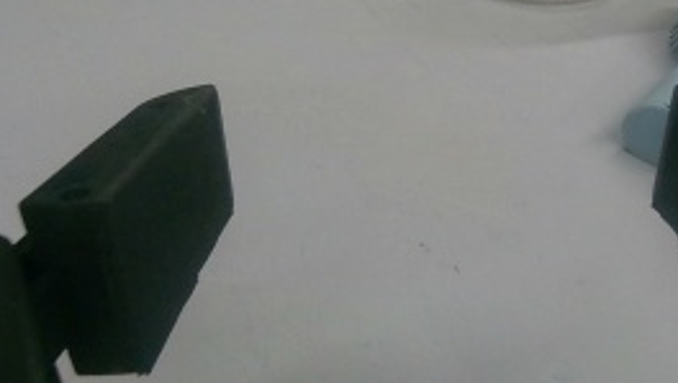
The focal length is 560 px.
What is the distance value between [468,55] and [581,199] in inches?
4.47

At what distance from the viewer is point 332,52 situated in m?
0.29

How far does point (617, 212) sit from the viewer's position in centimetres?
21.3

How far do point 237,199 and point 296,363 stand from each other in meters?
0.07

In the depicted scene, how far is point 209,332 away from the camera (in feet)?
0.55

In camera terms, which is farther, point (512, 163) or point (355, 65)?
point (355, 65)

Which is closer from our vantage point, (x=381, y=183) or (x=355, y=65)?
(x=381, y=183)

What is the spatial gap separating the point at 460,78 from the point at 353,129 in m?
0.07

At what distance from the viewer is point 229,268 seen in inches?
7.29

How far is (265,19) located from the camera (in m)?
0.31

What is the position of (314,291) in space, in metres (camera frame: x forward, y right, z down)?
(0.181, -0.007, 0.031)

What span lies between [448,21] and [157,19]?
0.528 feet

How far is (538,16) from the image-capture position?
1.112 ft

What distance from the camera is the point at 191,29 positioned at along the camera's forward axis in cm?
29.4

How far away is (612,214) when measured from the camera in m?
0.21

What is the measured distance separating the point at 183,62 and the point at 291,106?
0.06 m

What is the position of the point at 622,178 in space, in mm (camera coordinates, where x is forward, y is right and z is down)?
(228, 123, -5)

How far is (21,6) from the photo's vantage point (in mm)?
296

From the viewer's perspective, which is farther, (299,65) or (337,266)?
(299,65)

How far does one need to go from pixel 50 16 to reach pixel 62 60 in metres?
0.04

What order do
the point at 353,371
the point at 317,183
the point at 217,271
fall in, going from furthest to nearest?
the point at 317,183, the point at 217,271, the point at 353,371

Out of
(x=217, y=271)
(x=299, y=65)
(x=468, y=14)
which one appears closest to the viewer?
(x=217, y=271)

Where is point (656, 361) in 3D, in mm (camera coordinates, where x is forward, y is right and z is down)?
(167, 100, 54)
